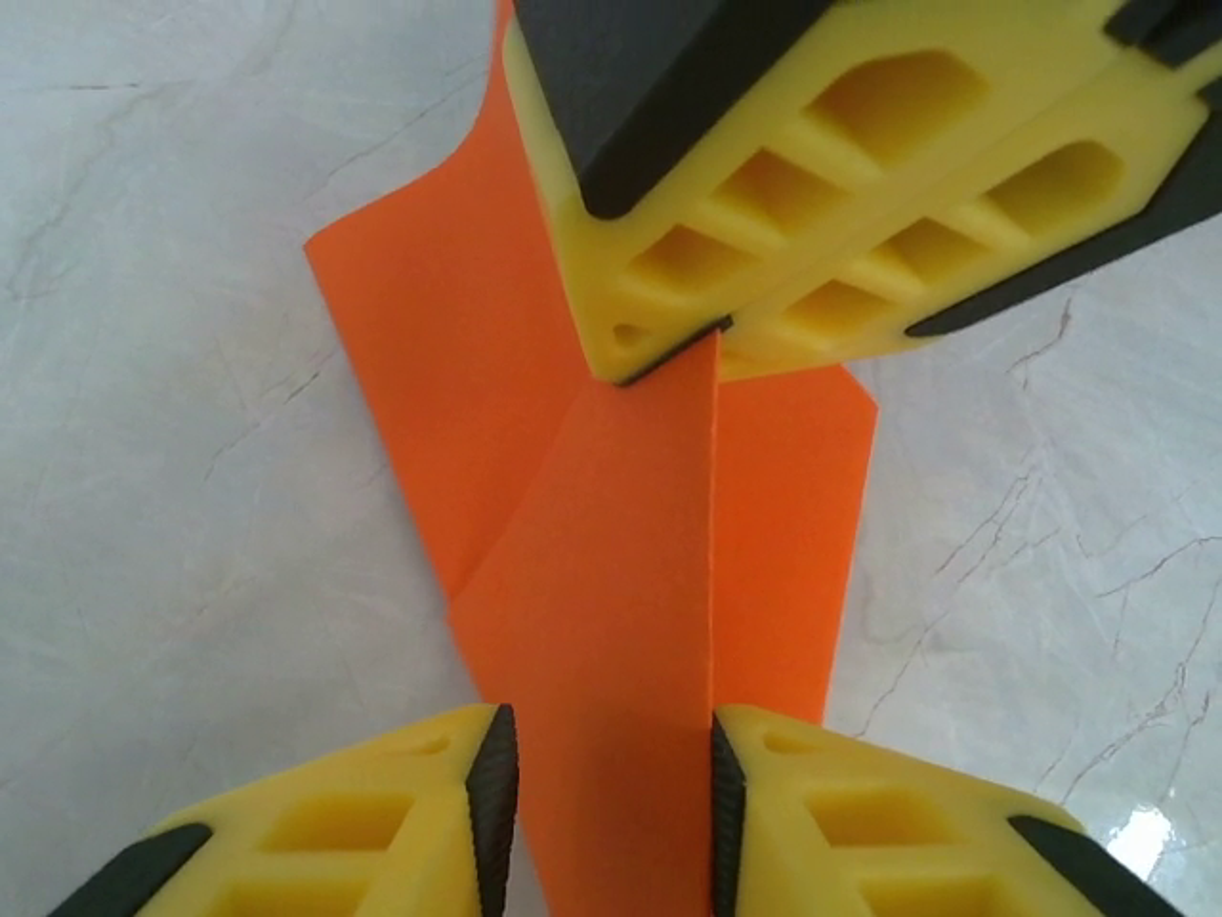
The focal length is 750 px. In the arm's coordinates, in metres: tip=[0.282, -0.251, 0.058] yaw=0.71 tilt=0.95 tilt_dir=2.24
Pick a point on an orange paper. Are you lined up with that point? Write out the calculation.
Orange paper: pixel (611, 574)
Going straight down, the gripper lands at: (603, 752)
Gap right in the picture ≈ 0.001 m
Gap up in the picture ≈ 0.021 m
Picture right, in the arm's axes = (cos(yaw), sin(yaw)) = (cos(0.71), sin(0.71)) = (0.758, 0.652)
Picture up, in the arm's axes = (-sin(yaw), cos(yaw)) = (-0.652, 0.758)
Move = gap right × picture right + gap up × picture up = 0.001 × (0.758, 0.652) + 0.021 × (-0.652, 0.758) = (-0.013, 0.017) m
Target = tip + move = (0.282, -0.251) + (-0.013, 0.017) = (0.269, -0.234) m
Length of the move = √((-0.013)² + 0.017²) = 0.021 m
Lined up (within 0.02 m)? 0.021 ≥ 0.02, so no
